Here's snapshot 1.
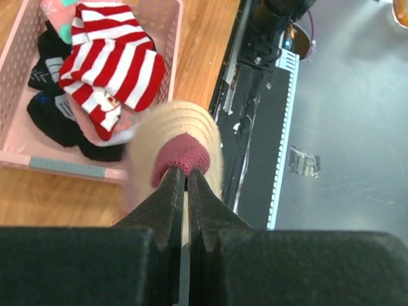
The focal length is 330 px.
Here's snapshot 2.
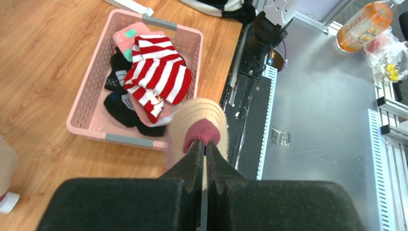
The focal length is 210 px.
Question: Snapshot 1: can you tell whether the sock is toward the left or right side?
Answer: left

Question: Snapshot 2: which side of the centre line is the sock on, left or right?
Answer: left

